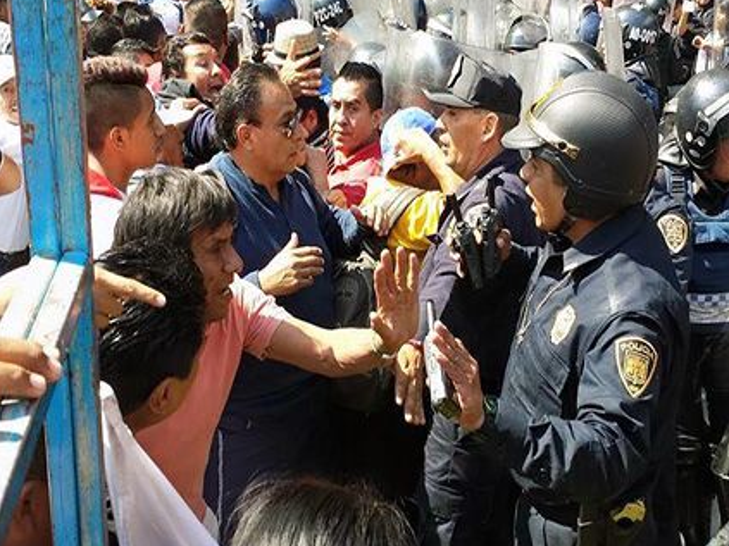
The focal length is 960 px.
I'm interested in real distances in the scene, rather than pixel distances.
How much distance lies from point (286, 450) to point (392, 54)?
2556 millimetres

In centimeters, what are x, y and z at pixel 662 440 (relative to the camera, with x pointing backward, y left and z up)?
(-226, -71, -40)

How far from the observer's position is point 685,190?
11.9 feet

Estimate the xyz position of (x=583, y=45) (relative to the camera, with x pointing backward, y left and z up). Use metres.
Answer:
(-4.82, -1.12, 1.16)

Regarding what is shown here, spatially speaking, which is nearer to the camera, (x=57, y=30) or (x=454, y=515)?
(x=57, y=30)

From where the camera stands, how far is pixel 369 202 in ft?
10.8

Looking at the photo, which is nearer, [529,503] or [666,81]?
[529,503]

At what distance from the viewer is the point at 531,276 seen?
8.56 feet

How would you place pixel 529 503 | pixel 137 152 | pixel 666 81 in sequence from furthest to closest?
pixel 666 81 → pixel 137 152 → pixel 529 503

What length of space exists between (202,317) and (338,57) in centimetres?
434

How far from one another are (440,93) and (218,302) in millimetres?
1424

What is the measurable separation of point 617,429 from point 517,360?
43cm

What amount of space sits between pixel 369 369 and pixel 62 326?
1.50 metres

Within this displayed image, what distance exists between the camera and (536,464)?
1.97 meters

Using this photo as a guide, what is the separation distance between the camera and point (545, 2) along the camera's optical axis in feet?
26.3

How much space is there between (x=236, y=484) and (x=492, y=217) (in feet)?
3.36

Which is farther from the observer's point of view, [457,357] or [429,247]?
[429,247]

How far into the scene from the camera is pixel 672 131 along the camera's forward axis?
3998 mm

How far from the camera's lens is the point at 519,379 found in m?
2.31

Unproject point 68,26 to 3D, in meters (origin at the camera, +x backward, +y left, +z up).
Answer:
(-1.14, 0.35, 0.29)

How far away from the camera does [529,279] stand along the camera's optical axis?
2.67 m

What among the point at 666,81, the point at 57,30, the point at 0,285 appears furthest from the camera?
the point at 666,81

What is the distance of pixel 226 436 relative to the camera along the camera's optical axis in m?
2.70
